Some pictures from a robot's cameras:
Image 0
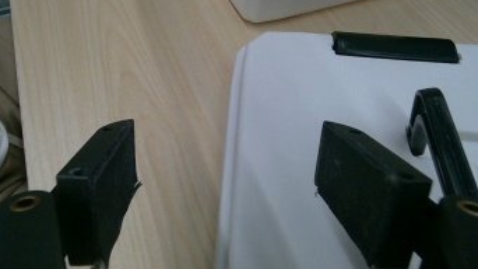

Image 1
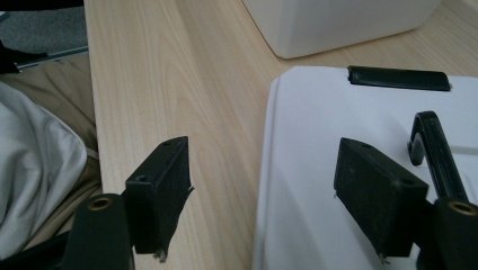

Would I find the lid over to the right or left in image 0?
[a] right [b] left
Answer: [a] right
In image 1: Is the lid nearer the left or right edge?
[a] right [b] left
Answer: [a] right
